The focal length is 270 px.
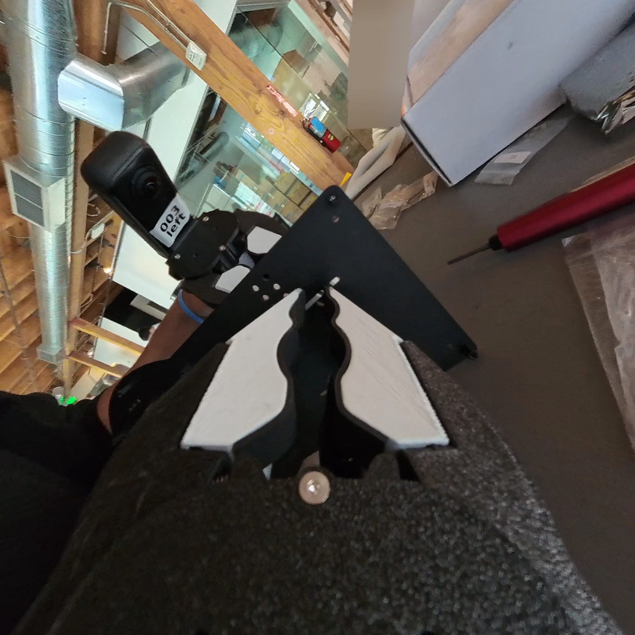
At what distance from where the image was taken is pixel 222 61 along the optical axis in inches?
80.13

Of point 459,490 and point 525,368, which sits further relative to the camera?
point 525,368

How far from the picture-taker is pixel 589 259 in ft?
0.460

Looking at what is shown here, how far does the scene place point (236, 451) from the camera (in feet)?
0.205

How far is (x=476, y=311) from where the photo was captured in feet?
0.584

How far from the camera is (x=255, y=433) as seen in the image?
65 mm

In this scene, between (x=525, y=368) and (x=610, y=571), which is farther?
(x=525, y=368)

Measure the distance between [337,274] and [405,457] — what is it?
0.349 ft

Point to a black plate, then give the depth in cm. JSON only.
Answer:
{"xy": [347, 261], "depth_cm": 14.7}

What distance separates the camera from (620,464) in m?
0.097

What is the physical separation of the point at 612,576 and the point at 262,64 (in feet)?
15.641

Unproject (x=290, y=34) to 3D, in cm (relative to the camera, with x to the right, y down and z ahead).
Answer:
(-38.5, -409.6, 385.6)

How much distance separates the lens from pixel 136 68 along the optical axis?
2348 millimetres

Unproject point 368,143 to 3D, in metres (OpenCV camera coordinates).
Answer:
(0.753, -2.551, 3.903)

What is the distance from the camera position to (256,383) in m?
0.079

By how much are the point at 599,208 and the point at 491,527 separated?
0.179 m

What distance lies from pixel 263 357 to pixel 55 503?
30.7cm
